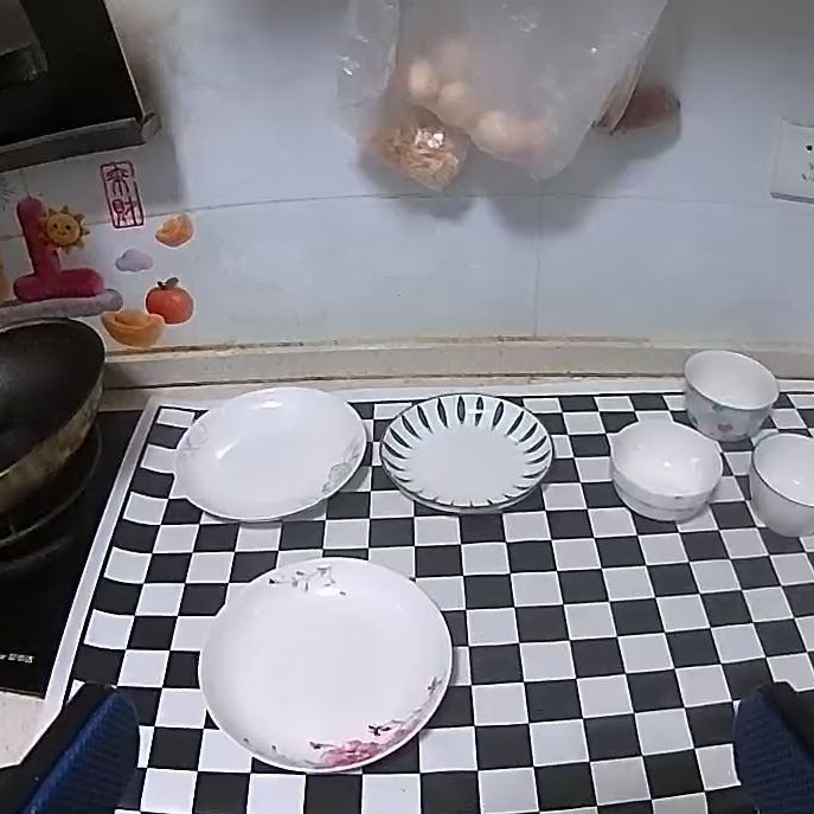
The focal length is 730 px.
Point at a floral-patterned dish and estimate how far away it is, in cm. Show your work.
Position in the image: (325, 662)
Opposite edges: (199, 665), (452, 665)
Apparent size = 452 − 199 = 253 px
Physical size ≈ 20.8 cm
Distance from the camera = focal length × physical size / apparent size = 730 × 20.8 / 253 = 60.0 cm
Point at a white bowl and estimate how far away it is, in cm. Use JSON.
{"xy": [799, 480], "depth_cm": 68.3}
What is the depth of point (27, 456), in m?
0.581
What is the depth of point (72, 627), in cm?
61.1
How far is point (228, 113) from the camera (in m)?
0.673
